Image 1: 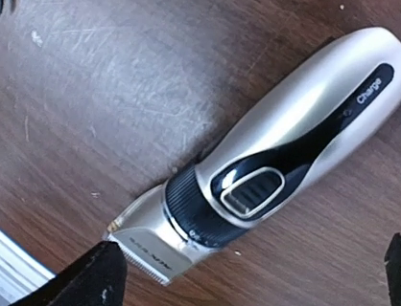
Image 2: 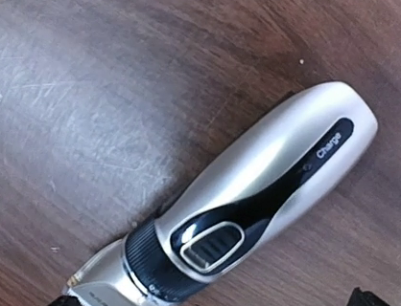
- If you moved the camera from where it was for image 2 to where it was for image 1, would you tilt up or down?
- Down
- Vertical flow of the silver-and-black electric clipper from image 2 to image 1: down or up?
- Up
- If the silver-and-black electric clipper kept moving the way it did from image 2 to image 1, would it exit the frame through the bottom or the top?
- The top
